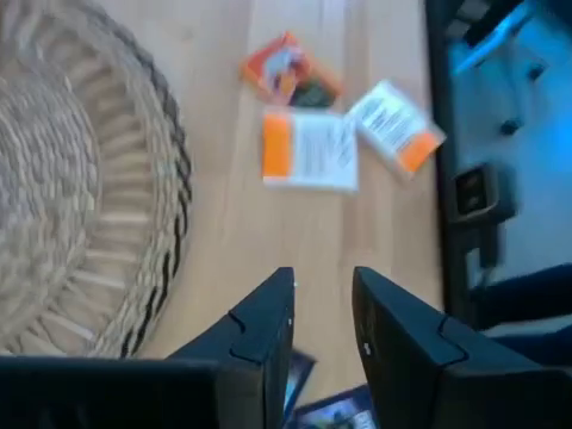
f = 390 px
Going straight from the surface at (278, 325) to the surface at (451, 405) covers 3 centimetres.
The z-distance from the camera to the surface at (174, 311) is 25 centimetres.
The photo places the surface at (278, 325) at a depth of 7 centimetres.
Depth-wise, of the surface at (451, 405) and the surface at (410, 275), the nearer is the surface at (451, 405).
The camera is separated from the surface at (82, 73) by 27 centimetres.
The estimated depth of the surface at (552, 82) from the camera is 165 centimetres.
